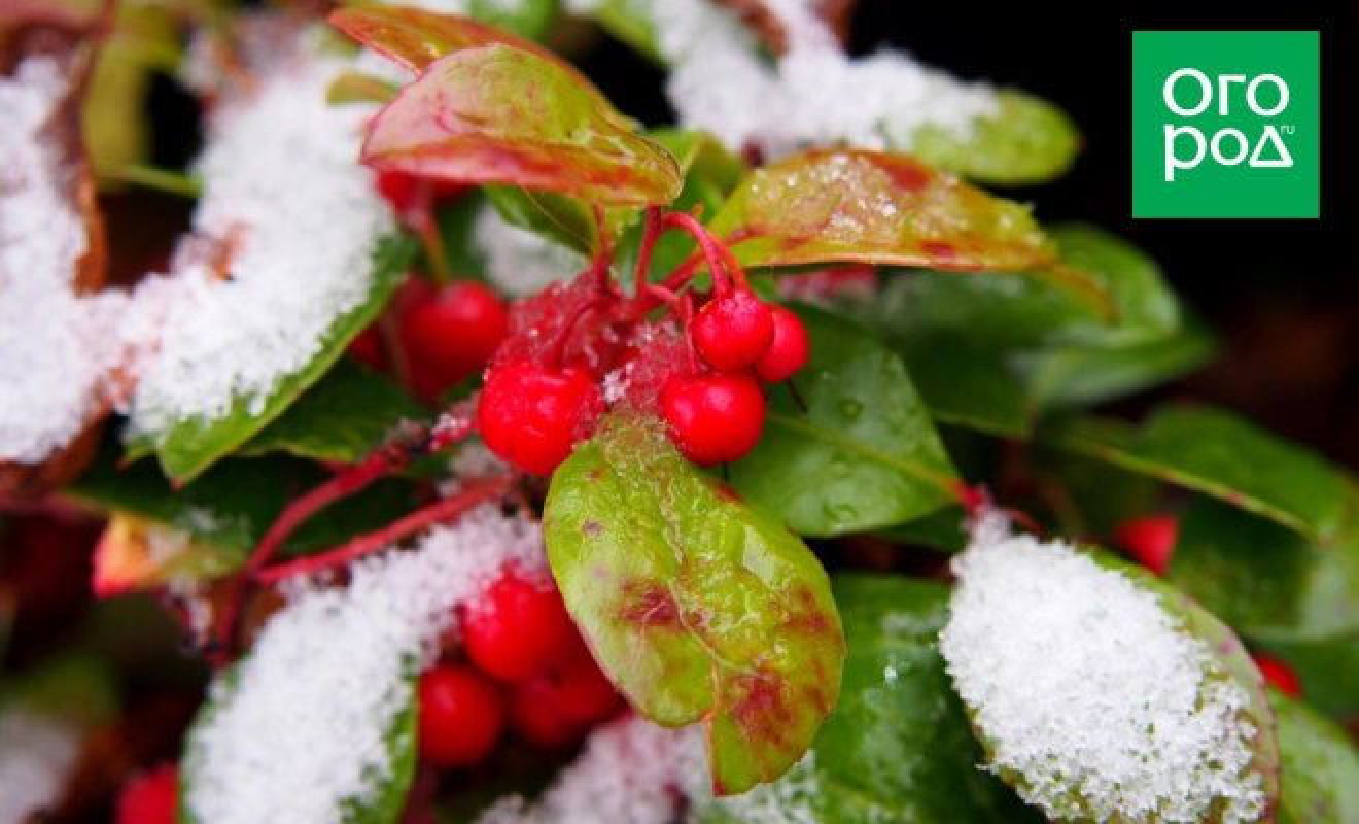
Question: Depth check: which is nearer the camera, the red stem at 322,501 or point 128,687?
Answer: red stem at 322,501

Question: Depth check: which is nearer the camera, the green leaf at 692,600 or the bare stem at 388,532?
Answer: green leaf

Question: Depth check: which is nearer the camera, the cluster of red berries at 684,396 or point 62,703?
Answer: cluster of red berries at 684,396

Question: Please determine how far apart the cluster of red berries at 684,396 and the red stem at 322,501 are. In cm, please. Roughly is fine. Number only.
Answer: 4

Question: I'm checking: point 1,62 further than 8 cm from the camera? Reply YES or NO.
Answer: YES

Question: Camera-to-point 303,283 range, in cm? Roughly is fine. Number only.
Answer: 17

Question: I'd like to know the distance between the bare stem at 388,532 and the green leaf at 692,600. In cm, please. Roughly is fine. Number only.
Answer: 3

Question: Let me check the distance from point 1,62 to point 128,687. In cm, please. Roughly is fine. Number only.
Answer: 7

